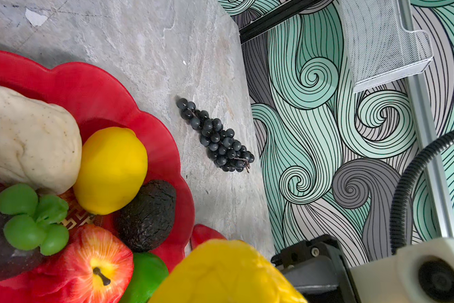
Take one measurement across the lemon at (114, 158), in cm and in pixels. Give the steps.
Physical size: about 8.1 cm
Opposite edges: (102, 214), (121, 128)
Size in the image = sqrt((121 - 102)^2 + (214 - 128)^2) = 88 px
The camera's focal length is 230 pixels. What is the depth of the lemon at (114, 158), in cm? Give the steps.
Distance from the camera = focal length * physical size / size in the image = 230 * 8.1 / 88 = 21.2 cm
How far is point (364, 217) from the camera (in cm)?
62.9
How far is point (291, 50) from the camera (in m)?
0.722
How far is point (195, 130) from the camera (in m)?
0.431
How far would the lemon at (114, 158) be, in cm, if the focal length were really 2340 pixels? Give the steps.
Distance from the camera = focal length * physical size / size in the image = 2340 * 8.1 / 88 = 215.4 cm
